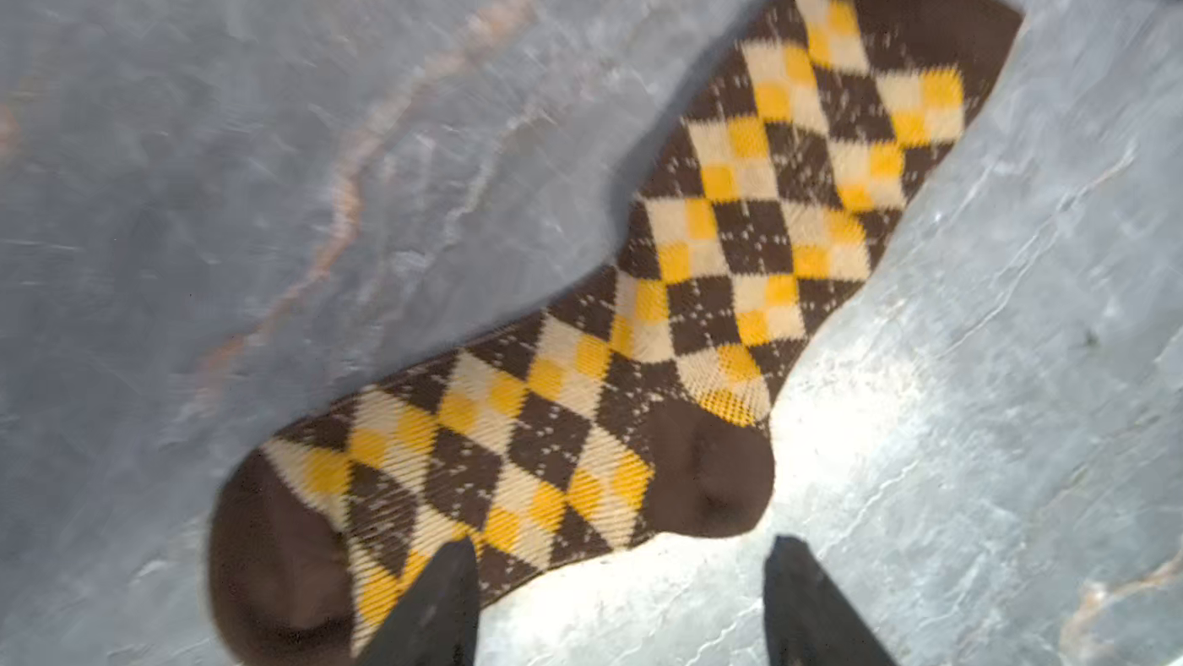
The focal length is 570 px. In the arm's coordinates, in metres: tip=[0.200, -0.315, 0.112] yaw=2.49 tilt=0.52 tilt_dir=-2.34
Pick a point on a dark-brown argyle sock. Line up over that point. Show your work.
Dark-brown argyle sock: at (665, 315)
Where the gripper would land: (588, 429)
Error right in the image ~ 0.026 m
Error up in the image ~ 0.036 m
Image right, in the arm's axes = (cos(yaw), sin(yaw)) = (cos(2.49), sin(2.49)) = (-0.795, 0.606)
Image up, in the arm's axes = (-sin(yaw), cos(yaw)) = (-0.606, -0.795)
Move = error right * image right + error up * image up = 0.026 * (-0.795, 0.606) + 0.036 * (-0.606, -0.795) = (-0.042, -0.013) m
Goal = tip + move = (0.200, -0.315) + (-0.042, -0.013) = (0.158, -0.328) m
Length of the move = sqrt((-0.042)**2 + (-0.013)**2) = 0.044 m
Already lined up (within 0.02 m)? 0.044 >= 0.02, so no
